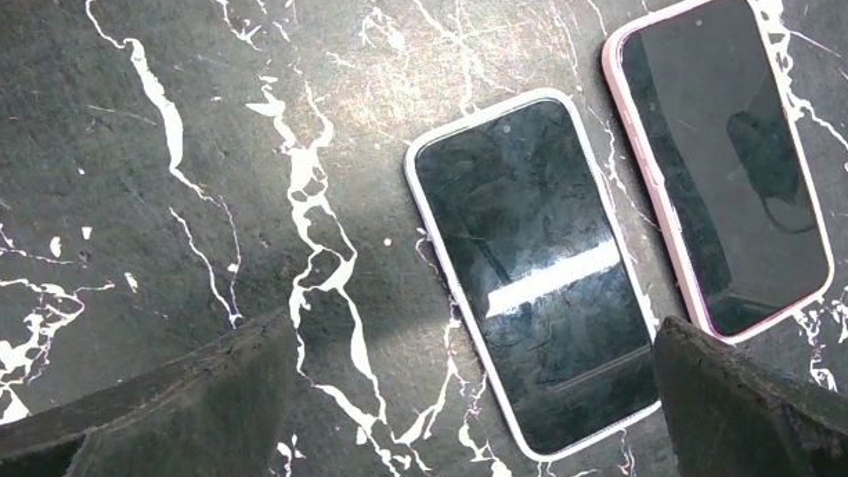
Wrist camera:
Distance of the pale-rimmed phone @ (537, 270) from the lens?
Roughly 25.5 cm.

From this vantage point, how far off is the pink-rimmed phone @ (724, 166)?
Roughly 26.6 cm.

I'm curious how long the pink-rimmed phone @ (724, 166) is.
Roughly 15.3 cm.

